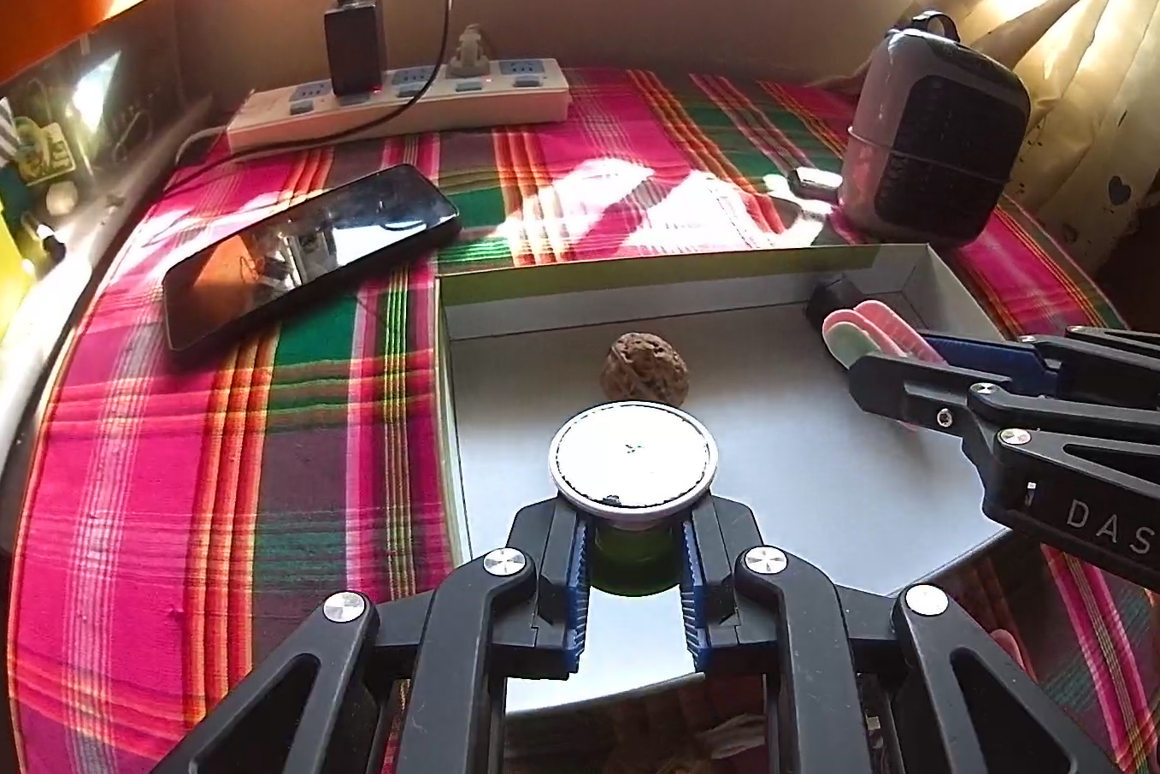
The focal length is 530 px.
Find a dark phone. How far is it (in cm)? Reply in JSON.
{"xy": [380, 220], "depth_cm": 23.9}
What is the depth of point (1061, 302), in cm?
30.7
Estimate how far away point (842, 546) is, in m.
0.166
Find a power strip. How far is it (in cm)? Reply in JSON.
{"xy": [518, 92], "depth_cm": 33.2}
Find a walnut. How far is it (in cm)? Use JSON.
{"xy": [641, 366], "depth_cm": 17.7}
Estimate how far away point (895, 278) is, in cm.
25.7
